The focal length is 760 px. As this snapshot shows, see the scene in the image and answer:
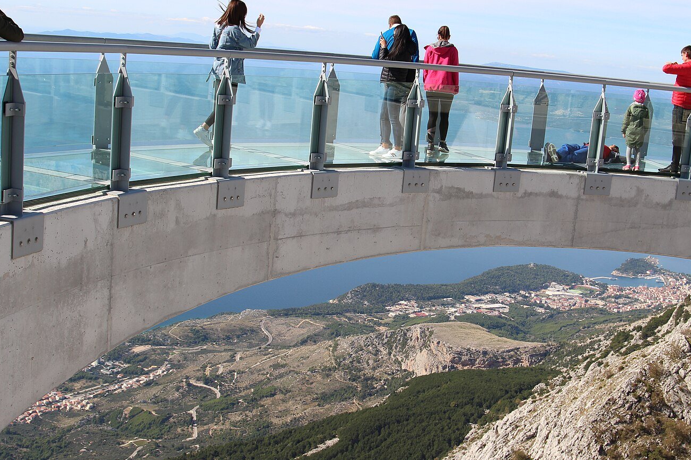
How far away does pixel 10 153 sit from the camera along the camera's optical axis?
20.1 feet

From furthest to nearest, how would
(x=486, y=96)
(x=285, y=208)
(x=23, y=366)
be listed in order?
(x=486, y=96) → (x=285, y=208) → (x=23, y=366)

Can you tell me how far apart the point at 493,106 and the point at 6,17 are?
7.17 metres

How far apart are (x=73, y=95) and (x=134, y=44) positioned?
4.34 metres

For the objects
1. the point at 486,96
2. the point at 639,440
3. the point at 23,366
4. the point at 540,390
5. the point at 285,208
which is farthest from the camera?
the point at 540,390

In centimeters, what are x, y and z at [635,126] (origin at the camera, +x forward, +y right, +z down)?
(1217, 470, -167)

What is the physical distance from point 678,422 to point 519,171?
29880 mm

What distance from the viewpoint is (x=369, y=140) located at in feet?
33.6

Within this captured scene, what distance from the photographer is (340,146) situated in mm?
9883

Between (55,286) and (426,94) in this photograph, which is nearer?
(55,286)

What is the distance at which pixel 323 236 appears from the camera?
997cm

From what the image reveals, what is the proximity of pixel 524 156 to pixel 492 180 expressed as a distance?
72cm

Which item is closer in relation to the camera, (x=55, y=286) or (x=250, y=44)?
(x=55, y=286)

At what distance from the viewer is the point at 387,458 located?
2937 inches

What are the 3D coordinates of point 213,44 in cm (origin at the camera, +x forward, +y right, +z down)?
(931, -159, -224)

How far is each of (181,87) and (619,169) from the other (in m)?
7.77

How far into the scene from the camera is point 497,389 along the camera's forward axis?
75.2 meters

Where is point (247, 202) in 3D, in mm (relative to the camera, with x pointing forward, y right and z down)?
(8785, -1127, -320)

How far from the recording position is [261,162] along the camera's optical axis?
903cm

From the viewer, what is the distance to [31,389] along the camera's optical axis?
6.45m

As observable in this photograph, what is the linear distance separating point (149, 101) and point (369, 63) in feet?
11.0

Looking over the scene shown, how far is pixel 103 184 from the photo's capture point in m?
7.24

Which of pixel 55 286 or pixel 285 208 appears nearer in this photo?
pixel 55 286
